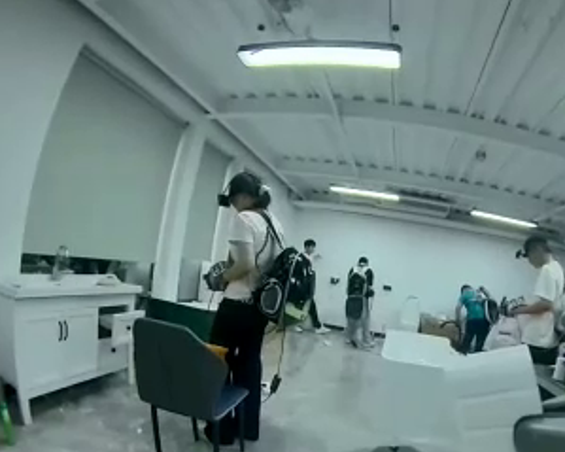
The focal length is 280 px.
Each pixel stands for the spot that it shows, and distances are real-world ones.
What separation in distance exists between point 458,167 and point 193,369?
12.653ft

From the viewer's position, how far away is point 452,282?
13.981 feet

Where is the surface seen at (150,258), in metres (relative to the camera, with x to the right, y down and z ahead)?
(-1.443, 0.292, 3.228)

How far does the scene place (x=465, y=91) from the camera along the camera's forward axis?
2.145 m

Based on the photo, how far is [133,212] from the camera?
295.0cm

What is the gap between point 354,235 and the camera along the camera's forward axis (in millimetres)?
5091

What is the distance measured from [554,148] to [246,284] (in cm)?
296.5

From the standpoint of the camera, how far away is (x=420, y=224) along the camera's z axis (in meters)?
4.670

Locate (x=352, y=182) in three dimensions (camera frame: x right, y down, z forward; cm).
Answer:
(109.1, -73.3, 467.6)

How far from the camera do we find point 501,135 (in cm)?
222.4

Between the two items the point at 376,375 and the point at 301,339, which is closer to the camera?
the point at 376,375

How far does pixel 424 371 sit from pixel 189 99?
3.478 meters

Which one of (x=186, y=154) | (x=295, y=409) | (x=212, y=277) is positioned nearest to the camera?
(x=212, y=277)

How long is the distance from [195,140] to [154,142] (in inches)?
20.14

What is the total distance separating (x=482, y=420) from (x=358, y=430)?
201.8cm

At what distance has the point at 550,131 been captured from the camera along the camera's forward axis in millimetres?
1990

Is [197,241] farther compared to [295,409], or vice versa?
[197,241]

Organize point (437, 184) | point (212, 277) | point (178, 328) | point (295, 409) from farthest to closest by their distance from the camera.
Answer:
point (437, 184)
point (295, 409)
point (212, 277)
point (178, 328)

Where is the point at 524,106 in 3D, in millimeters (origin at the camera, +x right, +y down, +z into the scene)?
(1941, -1206, 1929)

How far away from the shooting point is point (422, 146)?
3284 mm

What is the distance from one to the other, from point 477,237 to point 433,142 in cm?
225.8

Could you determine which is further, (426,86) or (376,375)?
(376,375)

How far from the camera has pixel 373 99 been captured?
2.749 metres
